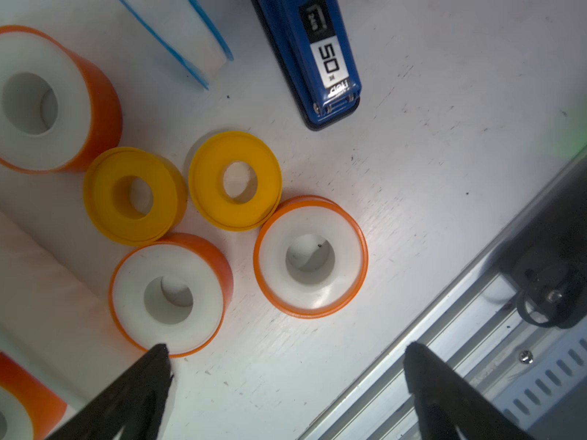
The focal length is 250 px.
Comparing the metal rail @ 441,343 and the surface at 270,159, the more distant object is the metal rail @ 441,343.
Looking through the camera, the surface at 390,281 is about 17.9 cm away.
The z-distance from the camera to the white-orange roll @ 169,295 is 17.7 cm.
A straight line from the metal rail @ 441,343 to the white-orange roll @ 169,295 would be 20.5 cm long.
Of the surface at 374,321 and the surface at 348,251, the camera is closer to the surface at 348,251.
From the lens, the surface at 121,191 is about 15.9 cm away.
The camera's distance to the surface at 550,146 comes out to 16.4 cm.
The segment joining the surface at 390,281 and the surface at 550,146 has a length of 13.7 cm.
